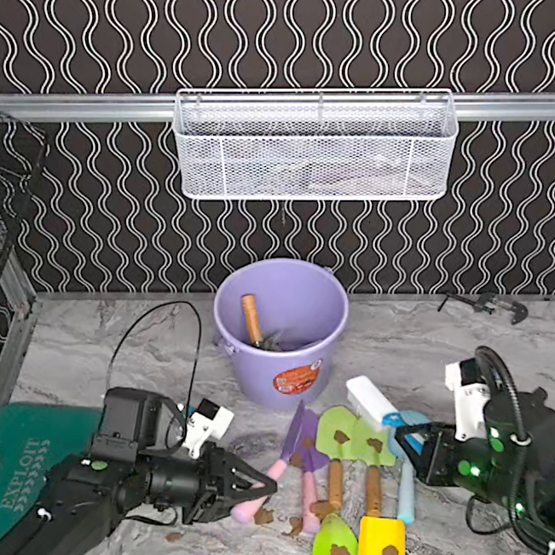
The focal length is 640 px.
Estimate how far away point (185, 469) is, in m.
0.727
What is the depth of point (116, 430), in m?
0.680
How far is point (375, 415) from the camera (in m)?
0.820
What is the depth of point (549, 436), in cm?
57.3
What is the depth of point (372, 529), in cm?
92.2
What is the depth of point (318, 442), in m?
1.007
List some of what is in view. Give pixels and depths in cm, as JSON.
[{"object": "lime front trowel wooden handle", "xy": [250, 311], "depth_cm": 104.0}, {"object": "yellow square trowel", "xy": [381, 540], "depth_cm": 91.5}, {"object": "green plastic tool case", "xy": [13, 467], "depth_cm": 94.0}]
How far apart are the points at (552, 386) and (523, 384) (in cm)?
4.8
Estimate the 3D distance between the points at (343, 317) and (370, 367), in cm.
19.7
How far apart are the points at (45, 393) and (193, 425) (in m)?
0.418
